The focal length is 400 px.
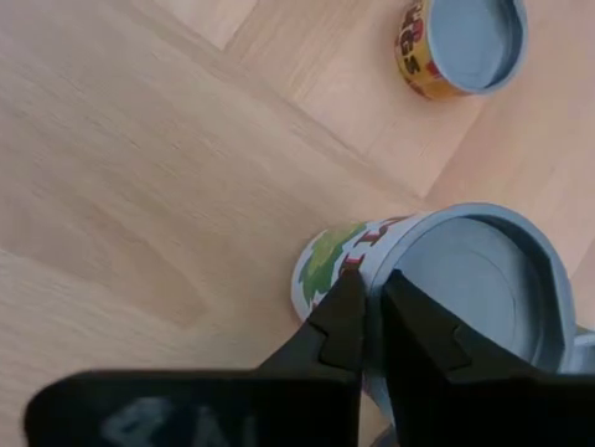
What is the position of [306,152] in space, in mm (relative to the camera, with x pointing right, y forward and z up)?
(4, 173, 31)

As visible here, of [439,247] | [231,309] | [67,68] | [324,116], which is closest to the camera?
[439,247]

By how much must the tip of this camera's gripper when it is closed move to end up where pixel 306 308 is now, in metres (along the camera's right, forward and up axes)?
(-0.016, 0.039, -0.013)

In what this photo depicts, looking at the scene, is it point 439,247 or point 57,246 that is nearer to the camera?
point 439,247

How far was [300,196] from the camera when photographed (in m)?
0.174

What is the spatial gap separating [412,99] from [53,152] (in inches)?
7.12

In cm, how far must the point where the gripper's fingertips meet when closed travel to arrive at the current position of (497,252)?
4.3

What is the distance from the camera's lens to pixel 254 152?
6.59 inches

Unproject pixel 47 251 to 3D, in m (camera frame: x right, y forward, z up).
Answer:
(-0.090, 0.152, -0.010)

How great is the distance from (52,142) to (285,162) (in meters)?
0.085

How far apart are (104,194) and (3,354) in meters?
0.067

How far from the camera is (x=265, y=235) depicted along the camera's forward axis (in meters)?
0.172

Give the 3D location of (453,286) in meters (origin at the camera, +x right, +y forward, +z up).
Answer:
(0.046, 0.114, -0.018)

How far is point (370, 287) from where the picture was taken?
9.7 cm

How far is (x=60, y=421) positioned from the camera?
37mm

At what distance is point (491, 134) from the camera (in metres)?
0.249

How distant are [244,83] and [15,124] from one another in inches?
3.19

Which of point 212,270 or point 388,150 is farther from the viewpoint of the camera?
point 388,150

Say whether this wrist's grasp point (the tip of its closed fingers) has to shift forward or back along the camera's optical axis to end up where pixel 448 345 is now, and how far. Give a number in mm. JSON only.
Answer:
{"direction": "back", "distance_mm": 45}

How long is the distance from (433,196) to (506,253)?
130mm

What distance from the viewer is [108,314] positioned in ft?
0.525

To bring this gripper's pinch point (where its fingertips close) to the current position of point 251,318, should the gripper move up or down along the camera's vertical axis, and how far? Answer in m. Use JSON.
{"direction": "down", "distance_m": 0.022}

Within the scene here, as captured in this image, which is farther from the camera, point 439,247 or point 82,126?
point 82,126

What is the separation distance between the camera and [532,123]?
25.6 centimetres

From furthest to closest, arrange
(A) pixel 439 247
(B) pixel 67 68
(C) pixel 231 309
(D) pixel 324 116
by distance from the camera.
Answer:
(D) pixel 324 116 > (C) pixel 231 309 > (B) pixel 67 68 > (A) pixel 439 247

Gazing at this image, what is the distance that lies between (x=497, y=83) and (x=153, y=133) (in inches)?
6.90

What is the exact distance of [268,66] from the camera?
210mm
